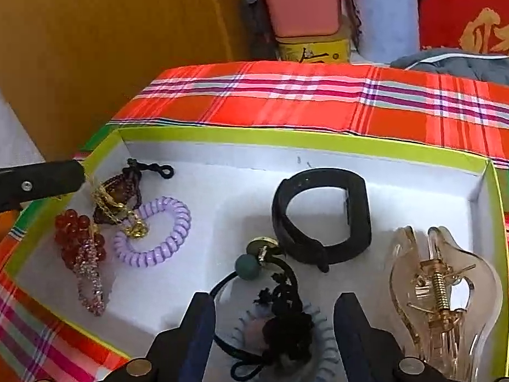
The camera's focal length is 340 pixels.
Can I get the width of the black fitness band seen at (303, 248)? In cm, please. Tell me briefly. Something like 5.2 cm.
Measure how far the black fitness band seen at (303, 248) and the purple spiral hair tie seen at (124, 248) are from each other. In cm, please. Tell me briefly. Roughly 11.7 cm in a straight line.
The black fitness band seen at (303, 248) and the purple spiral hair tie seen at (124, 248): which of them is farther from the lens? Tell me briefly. I'd go with the purple spiral hair tie.
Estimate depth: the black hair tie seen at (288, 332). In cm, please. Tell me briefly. It's roughly 13.6 cm from the lens.
